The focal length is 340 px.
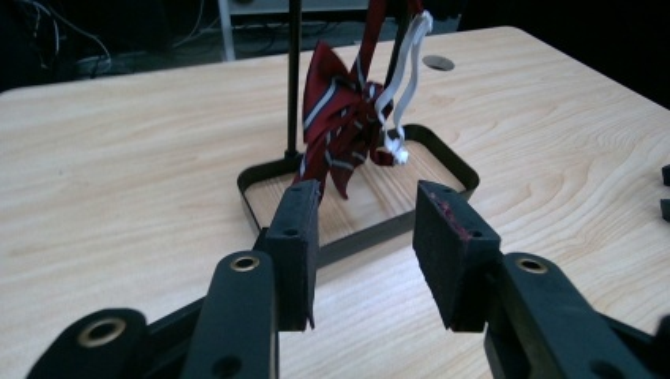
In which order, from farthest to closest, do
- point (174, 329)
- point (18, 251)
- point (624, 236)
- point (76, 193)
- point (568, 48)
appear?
point (568, 48) > point (624, 236) > point (76, 193) > point (18, 251) > point (174, 329)

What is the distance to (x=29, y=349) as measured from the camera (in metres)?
0.21

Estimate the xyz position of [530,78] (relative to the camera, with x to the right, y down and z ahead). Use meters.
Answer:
(0.297, -0.168, 0.514)

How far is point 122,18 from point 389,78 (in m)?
1.60

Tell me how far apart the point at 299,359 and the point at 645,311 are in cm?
26.8

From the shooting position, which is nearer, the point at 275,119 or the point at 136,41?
the point at 275,119

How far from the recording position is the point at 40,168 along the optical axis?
0.30 metres

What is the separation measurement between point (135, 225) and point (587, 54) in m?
1.35

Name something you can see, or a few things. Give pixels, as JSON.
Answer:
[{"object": "dark red striped bow tie", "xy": [335, 119]}]

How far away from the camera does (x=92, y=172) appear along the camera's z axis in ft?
1.00

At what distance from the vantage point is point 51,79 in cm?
129.2

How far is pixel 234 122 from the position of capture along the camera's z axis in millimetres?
374

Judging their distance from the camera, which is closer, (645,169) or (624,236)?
(624,236)

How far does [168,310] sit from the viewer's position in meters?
0.23

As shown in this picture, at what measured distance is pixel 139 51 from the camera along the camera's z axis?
1.51 m

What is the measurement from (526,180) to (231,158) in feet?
0.99

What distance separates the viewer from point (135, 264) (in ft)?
0.82

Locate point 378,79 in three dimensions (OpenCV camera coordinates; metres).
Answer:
(0.061, -0.149, 0.466)
